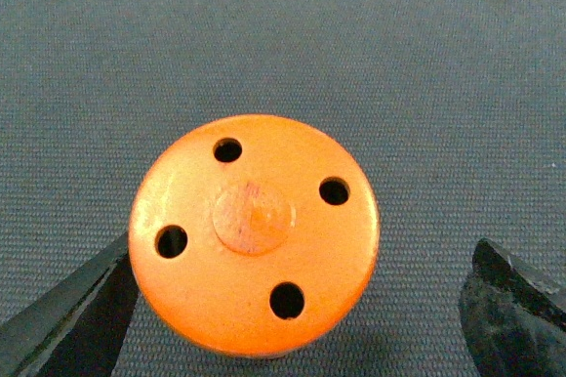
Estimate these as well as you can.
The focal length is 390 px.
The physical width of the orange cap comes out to 47 mm.
